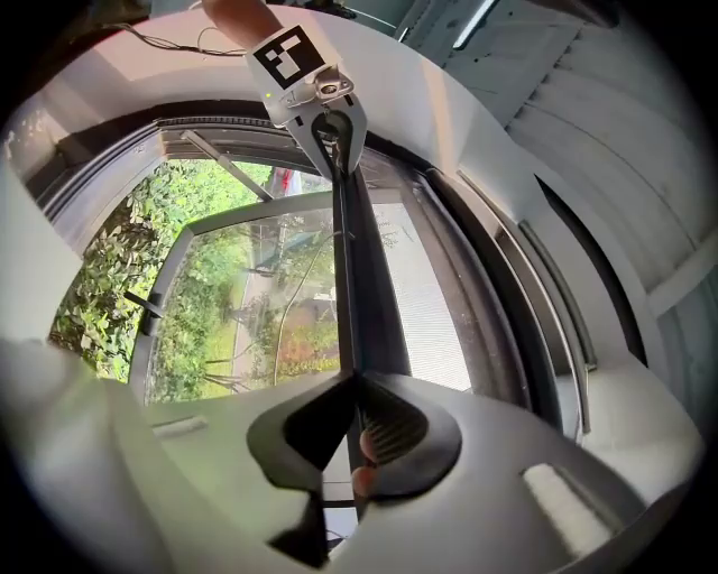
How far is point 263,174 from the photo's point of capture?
0.39 meters

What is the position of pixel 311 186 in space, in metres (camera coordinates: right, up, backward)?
(-0.139, 0.297, -0.447)

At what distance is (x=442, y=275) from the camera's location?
1.137 ft

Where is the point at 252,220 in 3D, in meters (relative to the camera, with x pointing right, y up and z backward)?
(-0.338, 0.216, -0.472)

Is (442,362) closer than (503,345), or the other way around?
(503,345)

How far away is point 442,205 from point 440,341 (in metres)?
0.32

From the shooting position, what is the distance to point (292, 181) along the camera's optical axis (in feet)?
1.40

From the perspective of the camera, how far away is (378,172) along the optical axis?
0.42 meters

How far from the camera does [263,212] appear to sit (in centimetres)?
45.6

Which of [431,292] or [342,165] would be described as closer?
[342,165]

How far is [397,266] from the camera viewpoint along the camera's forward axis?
0.38 metres

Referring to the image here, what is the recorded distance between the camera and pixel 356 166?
7.79 inches

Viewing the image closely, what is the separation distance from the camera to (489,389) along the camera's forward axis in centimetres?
21.9

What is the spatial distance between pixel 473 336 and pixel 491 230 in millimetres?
754

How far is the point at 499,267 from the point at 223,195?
738 millimetres

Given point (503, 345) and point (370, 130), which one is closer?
point (503, 345)

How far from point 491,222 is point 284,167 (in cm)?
89.0

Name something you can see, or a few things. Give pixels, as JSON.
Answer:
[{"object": "bar", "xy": [362, 292]}]
